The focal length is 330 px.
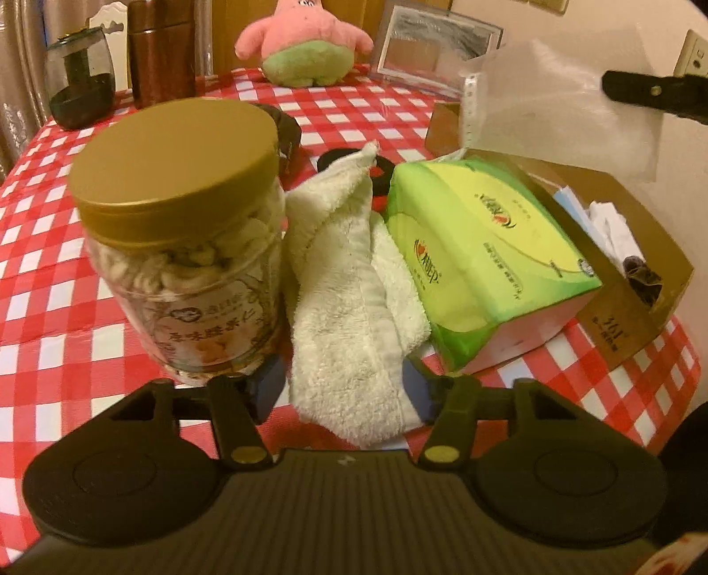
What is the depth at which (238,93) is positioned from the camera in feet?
1.467

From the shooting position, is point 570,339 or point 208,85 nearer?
point 570,339

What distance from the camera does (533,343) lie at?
0.200m

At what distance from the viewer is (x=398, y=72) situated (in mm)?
514

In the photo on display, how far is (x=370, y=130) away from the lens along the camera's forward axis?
1.318 feet

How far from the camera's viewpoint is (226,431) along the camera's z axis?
0.067 meters

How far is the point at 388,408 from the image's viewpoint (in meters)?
0.146

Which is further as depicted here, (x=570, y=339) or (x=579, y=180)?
(x=579, y=180)

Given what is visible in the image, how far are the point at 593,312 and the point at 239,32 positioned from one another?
69.5 cm

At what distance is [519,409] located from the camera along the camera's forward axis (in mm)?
72

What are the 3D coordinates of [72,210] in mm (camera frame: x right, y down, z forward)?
(-292, -74, 257)

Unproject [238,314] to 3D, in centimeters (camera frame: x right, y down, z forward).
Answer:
(-5.0, 1.6, 14.7)

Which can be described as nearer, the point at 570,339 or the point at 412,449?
the point at 412,449

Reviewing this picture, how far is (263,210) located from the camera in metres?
0.127

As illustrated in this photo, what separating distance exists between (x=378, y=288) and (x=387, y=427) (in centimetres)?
7.9

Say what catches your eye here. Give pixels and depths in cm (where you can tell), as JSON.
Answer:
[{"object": "white towel", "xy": [354, 283], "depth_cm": 18.2}, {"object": "box", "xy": [637, 310]}, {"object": "green tissue pack", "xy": [482, 248], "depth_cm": 16.2}]

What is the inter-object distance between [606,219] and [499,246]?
251 millimetres

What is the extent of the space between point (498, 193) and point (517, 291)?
0.081m
